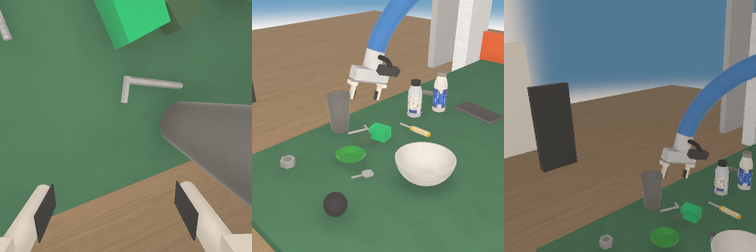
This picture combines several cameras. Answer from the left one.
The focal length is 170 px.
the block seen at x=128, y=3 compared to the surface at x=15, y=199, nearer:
block seen at x=128, y=3
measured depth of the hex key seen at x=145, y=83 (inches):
6.6
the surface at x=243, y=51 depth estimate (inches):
8.2
